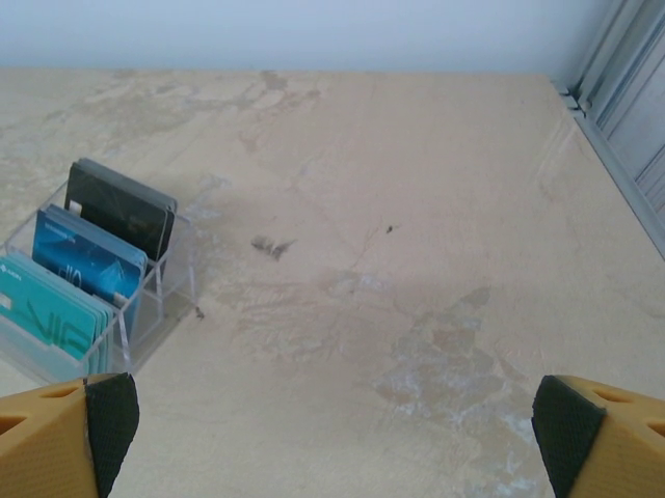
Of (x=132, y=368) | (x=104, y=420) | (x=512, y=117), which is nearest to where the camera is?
(x=104, y=420)

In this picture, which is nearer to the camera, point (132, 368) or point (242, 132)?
point (132, 368)

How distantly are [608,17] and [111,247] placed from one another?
22.42 inches

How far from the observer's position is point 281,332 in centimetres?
28.1

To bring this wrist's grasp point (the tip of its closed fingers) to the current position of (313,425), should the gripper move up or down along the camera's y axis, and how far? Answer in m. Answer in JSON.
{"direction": "down", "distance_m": 0.074}

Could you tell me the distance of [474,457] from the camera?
9.27 inches

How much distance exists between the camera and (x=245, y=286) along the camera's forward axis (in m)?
0.30

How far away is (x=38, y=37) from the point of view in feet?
1.65

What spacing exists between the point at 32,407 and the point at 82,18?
0.56 m

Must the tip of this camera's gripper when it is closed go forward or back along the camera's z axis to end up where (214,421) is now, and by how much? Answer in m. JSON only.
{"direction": "forward", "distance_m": 0.151}

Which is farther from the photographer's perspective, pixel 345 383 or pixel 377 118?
pixel 377 118

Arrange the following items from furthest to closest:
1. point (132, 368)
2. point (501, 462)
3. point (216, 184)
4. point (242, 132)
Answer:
1. point (242, 132)
2. point (216, 184)
3. point (132, 368)
4. point (501, 462)

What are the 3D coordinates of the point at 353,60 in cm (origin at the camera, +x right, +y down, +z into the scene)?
(3.1, -24.2, 53.1)

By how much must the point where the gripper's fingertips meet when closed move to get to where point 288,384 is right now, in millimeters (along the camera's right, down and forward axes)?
(-27, 54, 166)

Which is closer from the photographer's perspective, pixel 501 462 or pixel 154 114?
pixel 501 462

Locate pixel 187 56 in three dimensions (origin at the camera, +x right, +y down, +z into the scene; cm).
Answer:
(-18.3, -24.4, 52.2)

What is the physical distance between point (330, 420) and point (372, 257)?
0.416 feet

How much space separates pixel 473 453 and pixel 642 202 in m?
0.30

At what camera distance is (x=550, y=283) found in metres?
0.31

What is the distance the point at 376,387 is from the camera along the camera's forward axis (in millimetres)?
259

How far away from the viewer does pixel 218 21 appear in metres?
0.49

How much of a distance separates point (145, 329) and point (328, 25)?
0.42m

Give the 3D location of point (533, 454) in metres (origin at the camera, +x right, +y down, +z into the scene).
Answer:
(0.119, 0.122, 0.237)

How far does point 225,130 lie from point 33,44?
0.31 m

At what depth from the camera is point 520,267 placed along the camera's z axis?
1.049ft

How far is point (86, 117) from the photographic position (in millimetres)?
425

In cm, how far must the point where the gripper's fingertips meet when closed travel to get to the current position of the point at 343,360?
18.1
